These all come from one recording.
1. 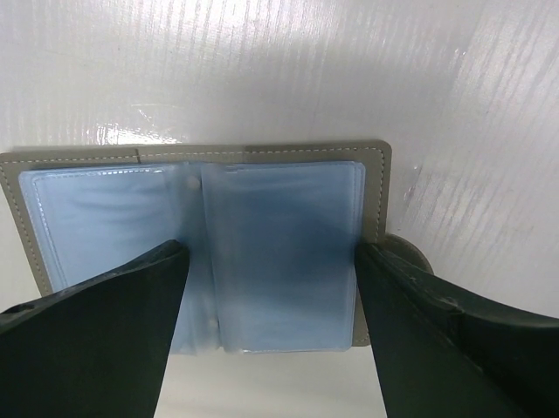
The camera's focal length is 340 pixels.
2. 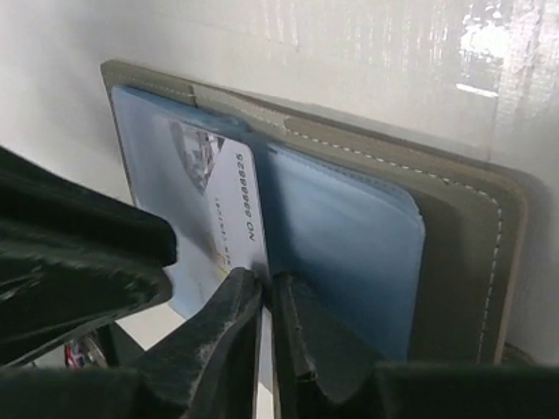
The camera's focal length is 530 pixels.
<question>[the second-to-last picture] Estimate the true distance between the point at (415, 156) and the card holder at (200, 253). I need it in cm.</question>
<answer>about 10.0 cm</answer>
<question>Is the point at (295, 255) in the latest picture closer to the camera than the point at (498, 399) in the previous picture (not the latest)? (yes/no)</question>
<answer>no</answer>
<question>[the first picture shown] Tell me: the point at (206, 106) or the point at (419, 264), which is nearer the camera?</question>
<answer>the point at (206, 106)</answer>
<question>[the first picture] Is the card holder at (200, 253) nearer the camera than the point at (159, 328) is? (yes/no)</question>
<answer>no</answer>
